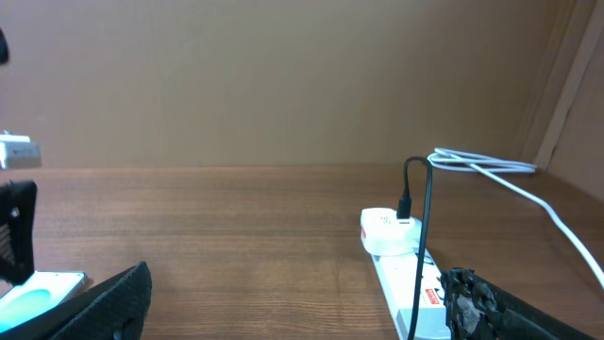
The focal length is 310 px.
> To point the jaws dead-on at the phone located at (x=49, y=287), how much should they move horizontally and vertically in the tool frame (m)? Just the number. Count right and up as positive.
[-0.27, -0.18]
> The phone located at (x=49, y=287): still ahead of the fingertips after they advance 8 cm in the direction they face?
Yes.
